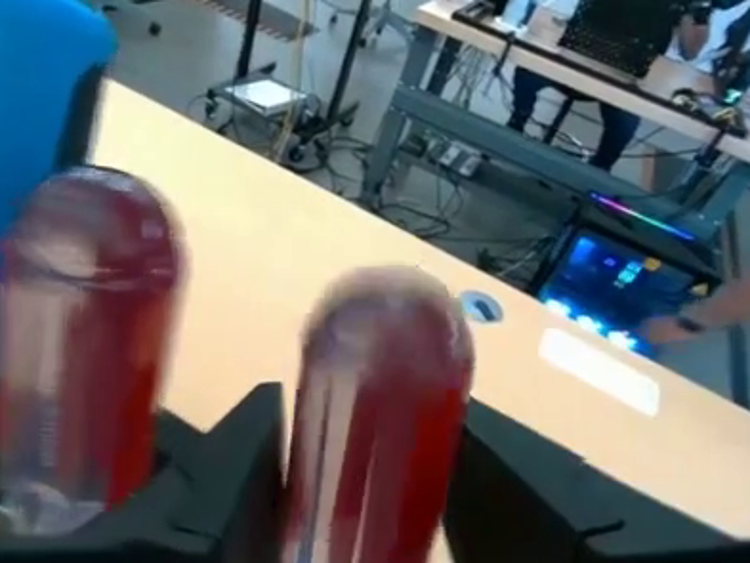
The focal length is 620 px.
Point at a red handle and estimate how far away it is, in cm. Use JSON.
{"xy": [380, 437], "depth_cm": 8.2}
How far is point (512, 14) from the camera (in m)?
1.735
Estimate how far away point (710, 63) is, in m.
1.795
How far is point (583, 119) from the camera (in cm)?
222.4
